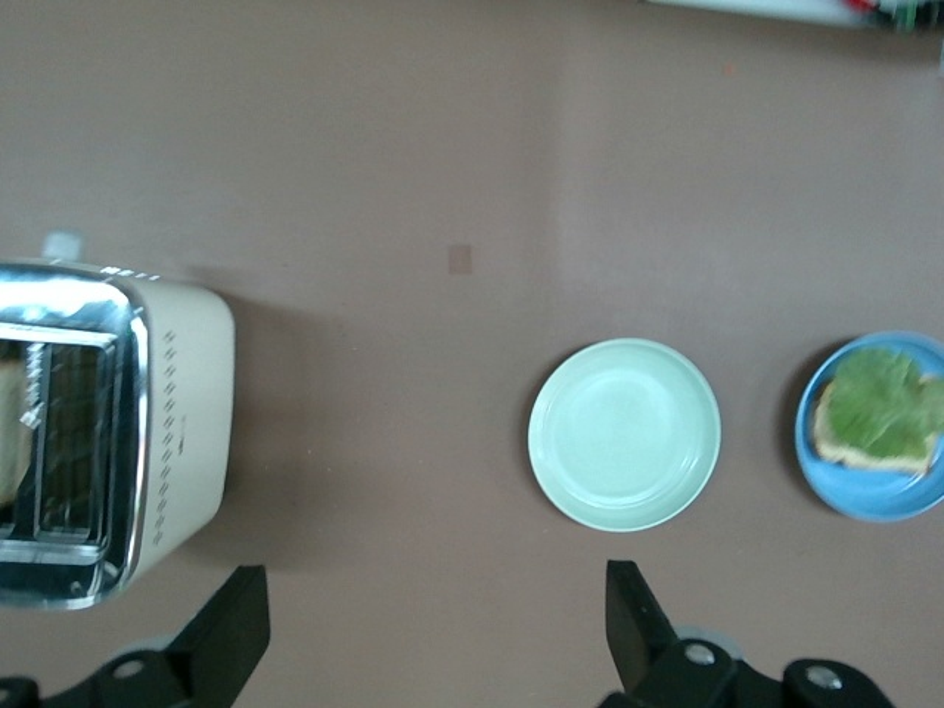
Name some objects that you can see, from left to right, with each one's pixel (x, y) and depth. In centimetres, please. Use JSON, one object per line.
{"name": "bread slice", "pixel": [15, 437], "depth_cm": 40.1}
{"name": "white and chrome toaster", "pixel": [117, 384], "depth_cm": 39.9}
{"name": "light green plate", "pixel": [626, 434], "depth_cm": 59.7}
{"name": "bread slice", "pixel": [826, 444], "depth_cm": 59.2}
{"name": "blue plate", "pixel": [873, 496], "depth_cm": 60.8}
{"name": "green lettuce leaf", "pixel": [881, 404], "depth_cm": 57.3}

